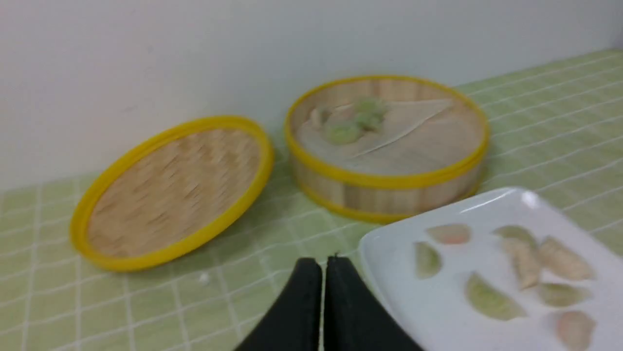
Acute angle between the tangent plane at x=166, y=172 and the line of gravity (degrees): 76
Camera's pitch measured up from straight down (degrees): 52
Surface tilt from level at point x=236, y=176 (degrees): 32
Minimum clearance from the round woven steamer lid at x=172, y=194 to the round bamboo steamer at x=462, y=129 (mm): 26
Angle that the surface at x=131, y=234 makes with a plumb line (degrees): 76
